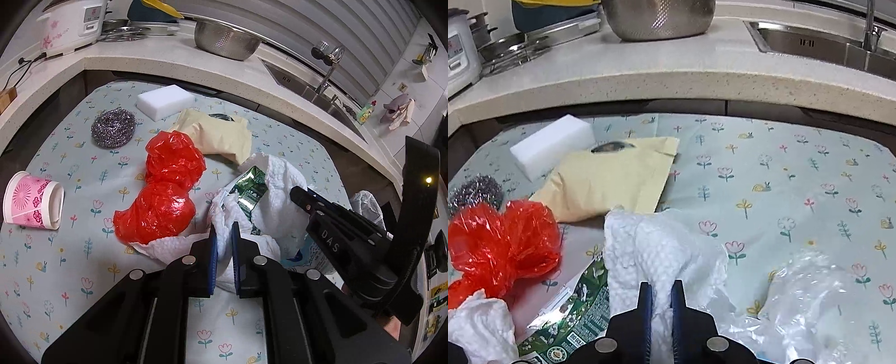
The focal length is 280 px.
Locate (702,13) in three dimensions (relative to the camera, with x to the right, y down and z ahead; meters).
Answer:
(0.061, -0.340, 0.479)

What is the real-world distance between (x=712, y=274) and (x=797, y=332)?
0.065 m

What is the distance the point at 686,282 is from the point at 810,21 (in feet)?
2.968

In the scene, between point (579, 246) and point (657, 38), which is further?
point (657, 38)

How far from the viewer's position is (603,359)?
6.4cm

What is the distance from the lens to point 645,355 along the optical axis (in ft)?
0.231

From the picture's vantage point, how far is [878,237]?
199mm

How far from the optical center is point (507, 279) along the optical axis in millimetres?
157

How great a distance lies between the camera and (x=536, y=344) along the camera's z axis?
0.133 metres

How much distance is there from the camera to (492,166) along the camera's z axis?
0.359 meters

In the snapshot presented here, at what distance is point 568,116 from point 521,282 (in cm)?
24.7

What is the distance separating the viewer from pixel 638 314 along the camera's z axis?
89mm

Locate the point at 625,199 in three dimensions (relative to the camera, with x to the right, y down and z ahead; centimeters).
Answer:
(-3.7, 1.4, 22.4)

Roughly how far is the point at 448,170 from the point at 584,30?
51.4 cm

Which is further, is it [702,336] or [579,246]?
[579,246]

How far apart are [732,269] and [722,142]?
17.1 cm

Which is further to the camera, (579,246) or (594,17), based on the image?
(594,17)

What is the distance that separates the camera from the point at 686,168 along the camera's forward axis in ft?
0.950

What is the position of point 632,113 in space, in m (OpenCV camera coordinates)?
(-0.058, -0.102, 0.402)

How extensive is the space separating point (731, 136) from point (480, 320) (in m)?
0.311

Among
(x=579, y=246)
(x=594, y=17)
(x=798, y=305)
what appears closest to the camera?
(x=798, y=305)

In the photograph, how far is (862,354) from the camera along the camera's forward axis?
127mm

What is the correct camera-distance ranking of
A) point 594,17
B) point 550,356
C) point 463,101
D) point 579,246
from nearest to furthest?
point 550,356 < point 579,246 < point 463,101 < point 594,17
